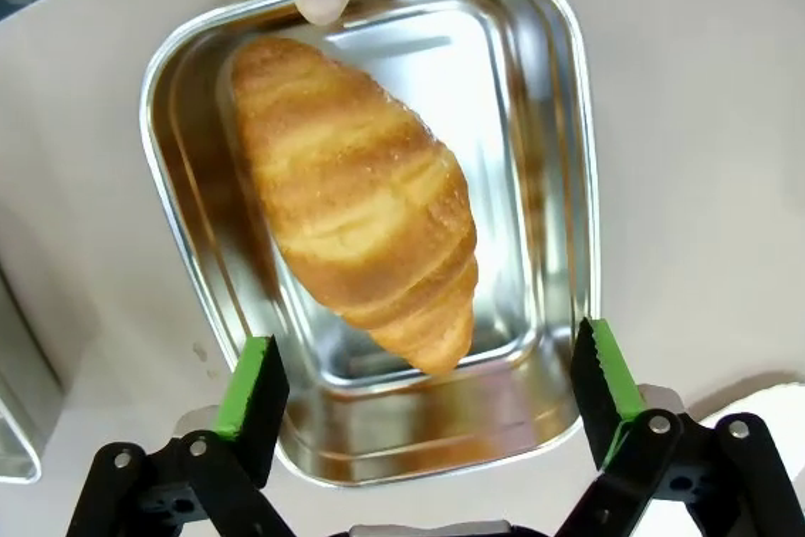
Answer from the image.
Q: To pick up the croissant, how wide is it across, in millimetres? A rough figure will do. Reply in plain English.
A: Close to 64 mm.
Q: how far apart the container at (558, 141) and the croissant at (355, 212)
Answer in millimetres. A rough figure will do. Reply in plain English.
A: I'd say 70 mm.
